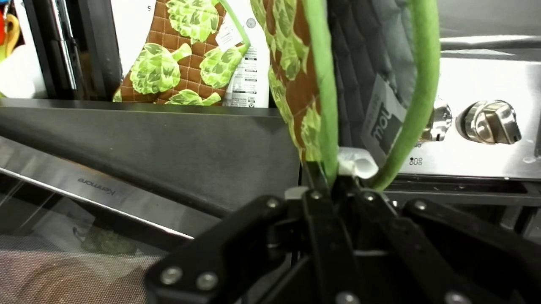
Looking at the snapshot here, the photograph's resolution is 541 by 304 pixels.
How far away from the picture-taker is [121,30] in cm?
49.2

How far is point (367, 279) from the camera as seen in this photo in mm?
85

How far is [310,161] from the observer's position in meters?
0.16

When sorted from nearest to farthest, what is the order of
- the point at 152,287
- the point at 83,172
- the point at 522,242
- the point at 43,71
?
the point at 152,287
the point at 522,242
the point at 83,172
the point at 43,71

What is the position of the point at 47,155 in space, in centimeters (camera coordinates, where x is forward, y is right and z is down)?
(41.8, -30.2, 0.4)

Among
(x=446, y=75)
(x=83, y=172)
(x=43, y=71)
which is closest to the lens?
(x=446, y=75)

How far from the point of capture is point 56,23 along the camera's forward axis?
0.47m

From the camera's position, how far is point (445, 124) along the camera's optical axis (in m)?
0.33

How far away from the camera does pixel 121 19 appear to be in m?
0.49

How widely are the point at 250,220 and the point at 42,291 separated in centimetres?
51.0

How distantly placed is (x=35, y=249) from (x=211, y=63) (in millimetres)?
381

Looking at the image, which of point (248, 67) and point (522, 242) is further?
point (248, 67)

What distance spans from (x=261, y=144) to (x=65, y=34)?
1.152ft

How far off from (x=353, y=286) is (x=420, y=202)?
6.4 cm

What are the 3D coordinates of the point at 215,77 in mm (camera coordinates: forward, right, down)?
(496, -89, -120)

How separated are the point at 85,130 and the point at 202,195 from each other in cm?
18.6

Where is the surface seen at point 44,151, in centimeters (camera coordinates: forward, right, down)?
(44.7, -32.6, 0.0)

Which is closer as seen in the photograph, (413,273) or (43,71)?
(413,273)

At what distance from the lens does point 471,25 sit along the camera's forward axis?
1165 millimetres

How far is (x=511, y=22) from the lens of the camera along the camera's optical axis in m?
1.16

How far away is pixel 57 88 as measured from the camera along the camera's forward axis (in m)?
0.48

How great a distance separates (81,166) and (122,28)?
0.23 meters

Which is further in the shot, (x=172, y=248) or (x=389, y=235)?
(x=172, y=248)
